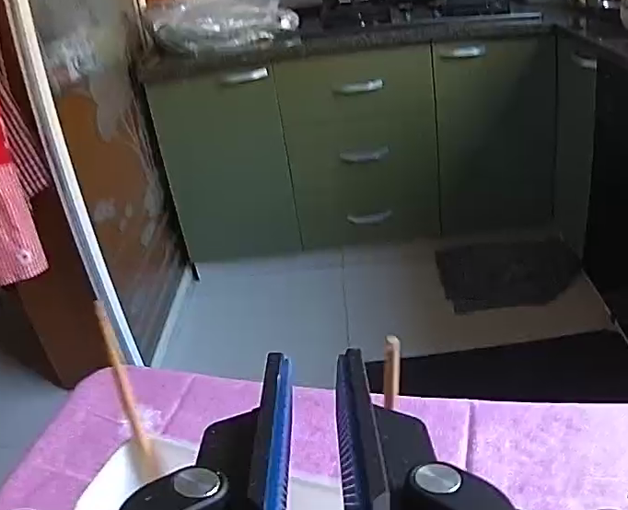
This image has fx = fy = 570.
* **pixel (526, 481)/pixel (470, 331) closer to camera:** Pixel (526, 481)
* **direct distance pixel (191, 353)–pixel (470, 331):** 84 cm
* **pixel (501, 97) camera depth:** 164 cm
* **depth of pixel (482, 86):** 162 cm
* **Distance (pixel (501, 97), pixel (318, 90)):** 57 cm
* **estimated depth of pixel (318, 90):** 165 cm
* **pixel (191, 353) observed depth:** 171 cm
